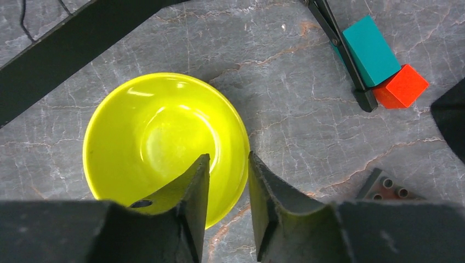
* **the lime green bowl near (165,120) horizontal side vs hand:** Left.
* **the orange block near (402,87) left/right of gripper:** Right.
